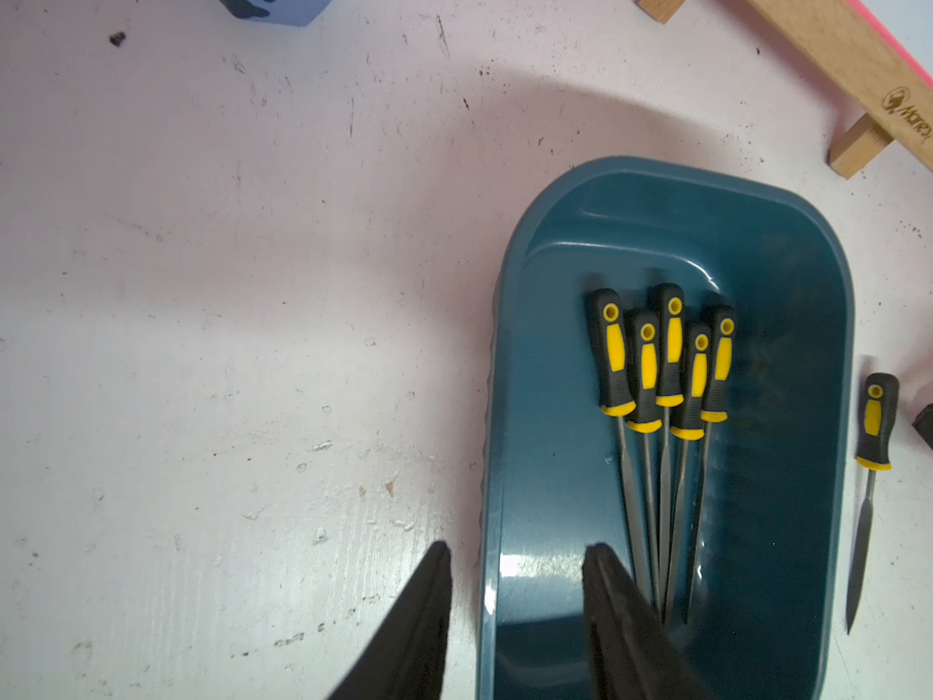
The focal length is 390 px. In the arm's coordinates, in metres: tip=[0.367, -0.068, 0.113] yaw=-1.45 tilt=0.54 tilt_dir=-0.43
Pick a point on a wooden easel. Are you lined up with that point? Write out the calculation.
Wooden easel: at (909, 115)
Where the gripper would land: (455, 455)
Gap right in the picture: about 0.216 m
Gap up in the picture: about 0.156 m
Picture right, in the arm's axes = (cos(yaw), sin(yaw)) = (cos(-1.45), sin(-1.45)) = (0.121, -0.993)
Picture up, in the arm's axes = (-sin(yaw), cos(yaw)) = (0.993, 0.121)
Move = gap right * picture right + gap up * picture up = 0.216 * (0.121, -0.993) + 0.156 * (0.993, 0.121) = (0.181, -0.196) m
Target = tip + move = (0.367, -0.068) + (0.181, -0.196) = (0.548, -0.264) m
Distance to move = sqrt(0.181^2 + (-0.196)^2) = 0.267 m
Lined up (within 0.02 m)? 0.267 >= 0.02, so no
